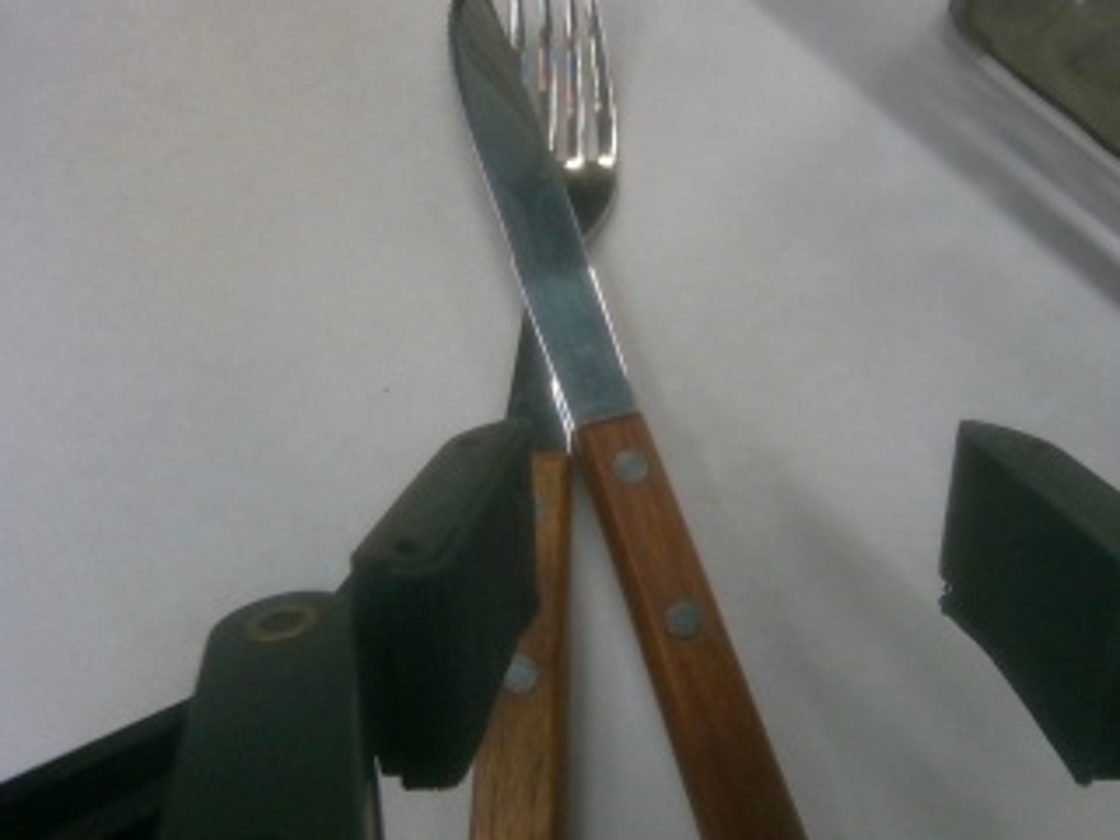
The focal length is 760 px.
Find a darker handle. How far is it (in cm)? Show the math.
Position in the image: (719, 743)
Opposite edges: (643, 650), (722, 621)
Apparent size = √((722 − 643)² + (650 − 621)²) = 84 px
Actual size ≈ 1.4 cm
Depth = focal length × actual size / apparent size = 760 × 1.4 / 84 = 12.7 cm
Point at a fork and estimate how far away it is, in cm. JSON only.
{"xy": [565, 64], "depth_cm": 16.8}
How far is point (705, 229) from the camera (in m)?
0.157
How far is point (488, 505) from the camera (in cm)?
7.9
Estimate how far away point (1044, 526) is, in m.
0.079
